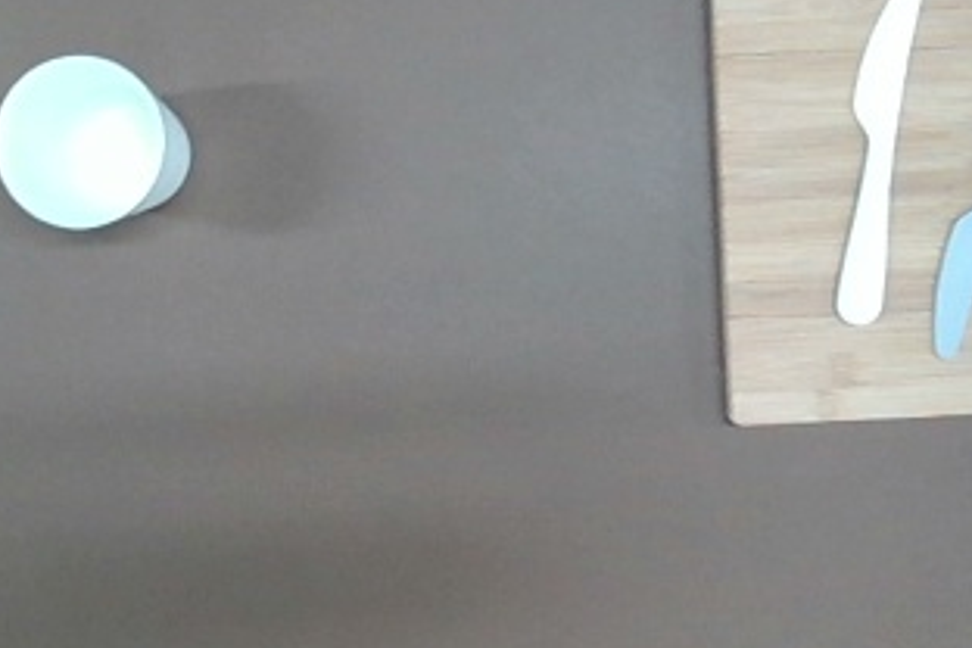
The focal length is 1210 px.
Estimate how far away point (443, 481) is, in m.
0.63
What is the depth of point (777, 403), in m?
0.61
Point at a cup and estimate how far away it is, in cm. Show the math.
Location: (91, 151)
Edges: (18, 81), (148, 210)
Size in pixels = √((148 - 18)² + (210 - 81)²) = 183 px
Real size ≈ 7.9 cm
Depth = focal length · real size / size in pixels = 1210 · 7.9 / 183 = 52.2 cm
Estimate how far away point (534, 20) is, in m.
0.61
